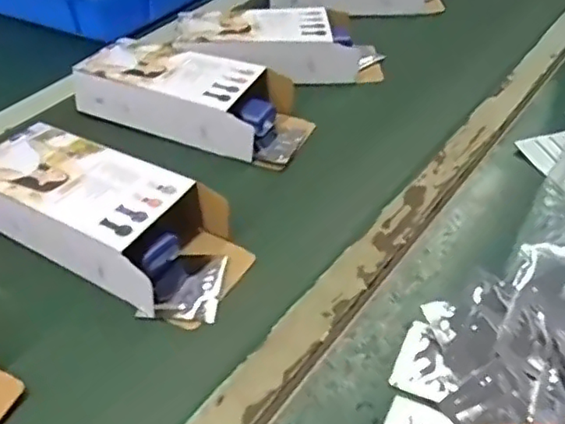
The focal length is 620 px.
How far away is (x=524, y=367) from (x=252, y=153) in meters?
0.326

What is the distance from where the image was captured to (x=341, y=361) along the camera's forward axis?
0.448 m

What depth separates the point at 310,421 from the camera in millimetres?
415

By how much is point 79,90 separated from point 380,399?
46.1 cm

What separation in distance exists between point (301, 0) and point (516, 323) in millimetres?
573

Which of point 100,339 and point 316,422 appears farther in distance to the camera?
point 100,339

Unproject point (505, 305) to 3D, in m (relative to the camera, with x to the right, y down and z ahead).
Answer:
(0.167, 0.070, 0.465)

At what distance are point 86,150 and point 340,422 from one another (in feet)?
1.087

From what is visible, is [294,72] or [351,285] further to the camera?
[294,72]

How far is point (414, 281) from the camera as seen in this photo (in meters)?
0.506

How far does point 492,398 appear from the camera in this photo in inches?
15.86

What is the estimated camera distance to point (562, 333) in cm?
44.5

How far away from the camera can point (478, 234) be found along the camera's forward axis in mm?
542

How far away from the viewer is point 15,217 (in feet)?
1.718

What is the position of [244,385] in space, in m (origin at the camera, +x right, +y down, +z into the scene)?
(-0.027, 0.121, 0.433)

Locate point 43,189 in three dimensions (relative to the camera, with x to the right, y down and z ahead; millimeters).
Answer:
(-202, -19, 520)

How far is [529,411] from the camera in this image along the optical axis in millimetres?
399

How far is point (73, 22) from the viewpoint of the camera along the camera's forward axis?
0.823 meters

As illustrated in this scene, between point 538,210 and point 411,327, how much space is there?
0.138 meters

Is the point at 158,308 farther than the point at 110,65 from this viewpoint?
No

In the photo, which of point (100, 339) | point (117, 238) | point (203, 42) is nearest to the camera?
point (117, 238)

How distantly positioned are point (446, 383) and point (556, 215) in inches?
6.29

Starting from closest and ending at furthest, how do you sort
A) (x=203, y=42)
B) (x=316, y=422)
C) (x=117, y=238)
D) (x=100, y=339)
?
1. (x=316, y=422)
2. (x=117, y=238)
3. (x=100, y=339)
4. (x=203, y=42)
